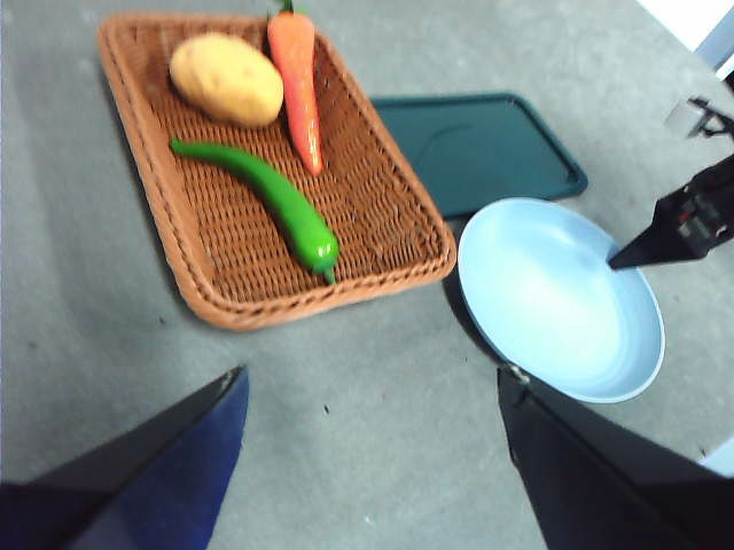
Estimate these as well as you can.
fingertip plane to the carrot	350 mm
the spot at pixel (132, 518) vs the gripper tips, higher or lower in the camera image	Lower
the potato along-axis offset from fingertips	315 mm
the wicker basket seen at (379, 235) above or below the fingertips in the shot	Above
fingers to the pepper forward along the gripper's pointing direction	257 mm
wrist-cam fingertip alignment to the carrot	Left: 65 mm; up: 67 mm
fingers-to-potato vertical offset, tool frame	Up: 72 mm
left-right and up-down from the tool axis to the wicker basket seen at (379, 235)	Right: 3 mm; down: 44 mm
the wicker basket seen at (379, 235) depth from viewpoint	417 mm
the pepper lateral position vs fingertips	Left: 63 mm
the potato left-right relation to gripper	Left
